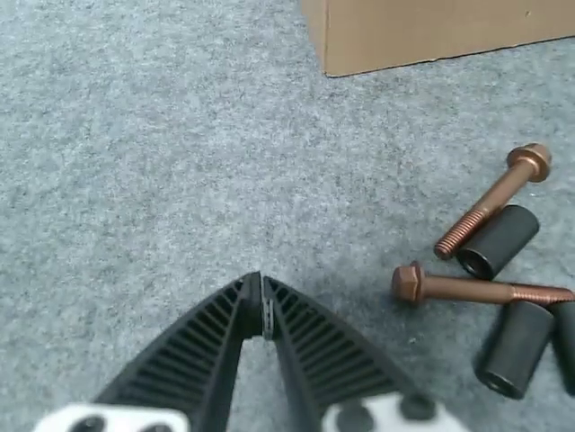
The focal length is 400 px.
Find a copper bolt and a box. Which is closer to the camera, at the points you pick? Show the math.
Copper bolt: at (527, 161), depth ≈ 19.5 cm
Box: at (358, 35), depth ≈ 21.6 cm
Comparison: 19.5 < 21.6
Closer: copper bolt
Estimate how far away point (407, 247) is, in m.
0.190
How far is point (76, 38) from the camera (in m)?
0.277
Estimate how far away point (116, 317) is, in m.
0.181
